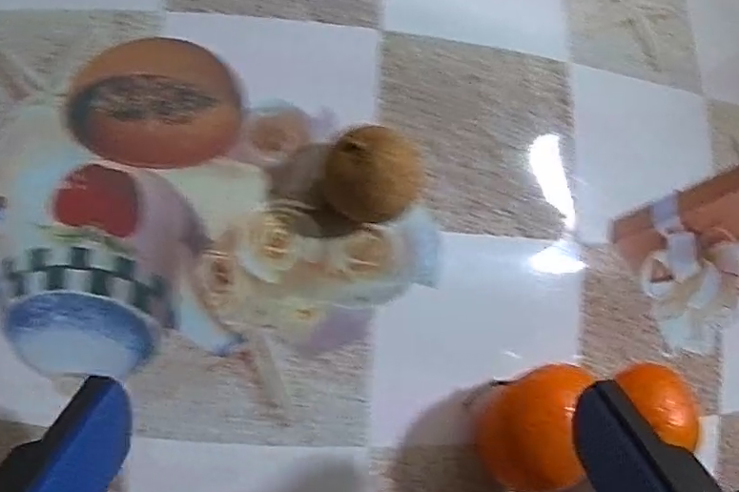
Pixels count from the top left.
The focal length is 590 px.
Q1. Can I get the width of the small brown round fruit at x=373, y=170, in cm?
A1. Approximately 2.6 cm

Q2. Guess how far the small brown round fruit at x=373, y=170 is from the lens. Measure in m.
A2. Approximately 0.145 m

